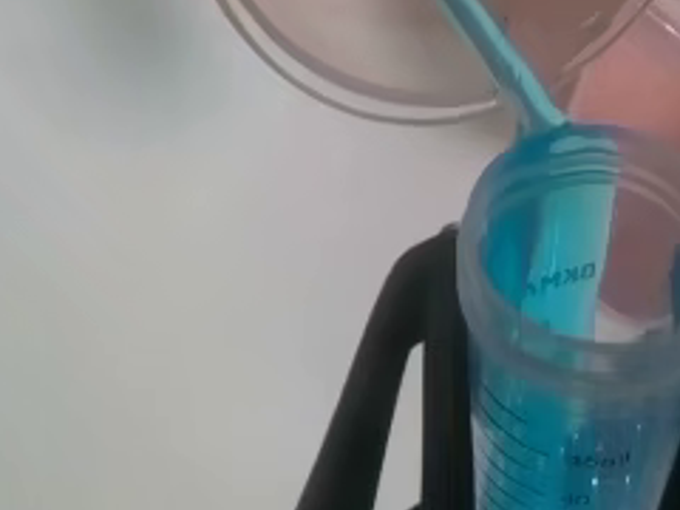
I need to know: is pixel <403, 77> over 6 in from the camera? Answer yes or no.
Yes.
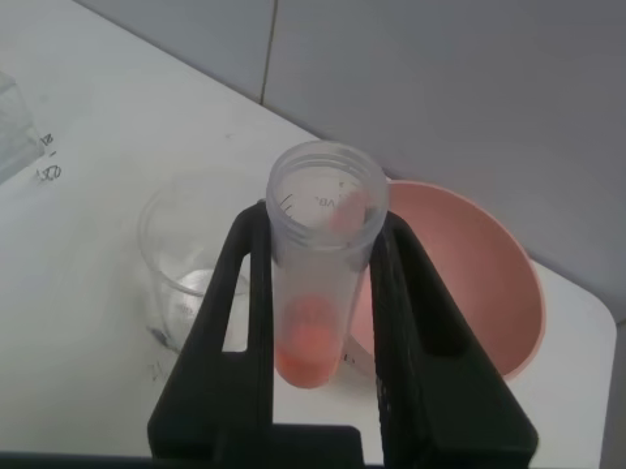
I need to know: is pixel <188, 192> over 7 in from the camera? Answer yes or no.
Yes.
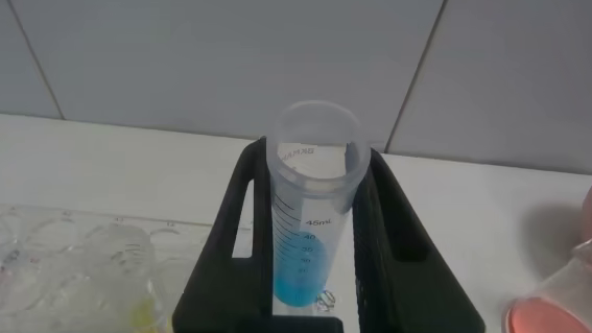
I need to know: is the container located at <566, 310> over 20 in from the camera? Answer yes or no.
No.
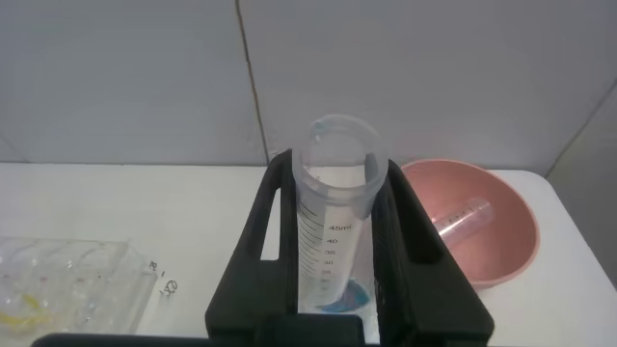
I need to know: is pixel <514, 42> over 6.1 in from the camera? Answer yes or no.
Yes.
